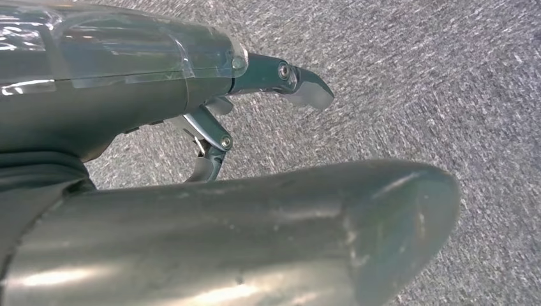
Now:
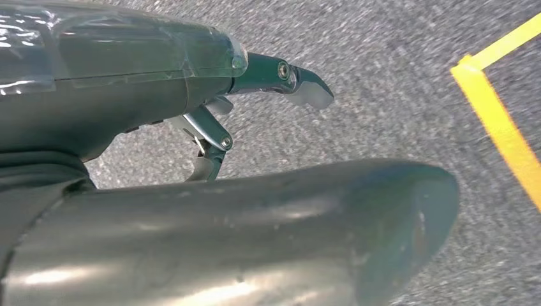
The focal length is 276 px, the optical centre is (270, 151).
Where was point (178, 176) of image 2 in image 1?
[180, 173]
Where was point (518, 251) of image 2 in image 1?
[525, 249]
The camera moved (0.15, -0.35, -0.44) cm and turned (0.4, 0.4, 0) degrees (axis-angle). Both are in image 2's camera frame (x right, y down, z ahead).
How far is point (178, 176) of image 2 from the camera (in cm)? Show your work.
Same point in image 1: (180, 173)
Lens distortion: small
Without the rotation = (180, 173) rotated by (-0.4, -0.4, 0) degrees = (178, 175)
Shift in y = 175 − 176 = -1 px, too small to triangulate
Depth by eye ≈ 64.8 cm
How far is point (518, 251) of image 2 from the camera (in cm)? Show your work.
Same point in image 1: (525, 249)
Lens distortion: small
Without the rotation = (525, 249) rotated by (-0.4, -0.4, 0) degrees = (522, 251)
Shift in x = 522 − 518 = 4 px, too small to triangulate
Depth by eye ≈ 47.6 cm
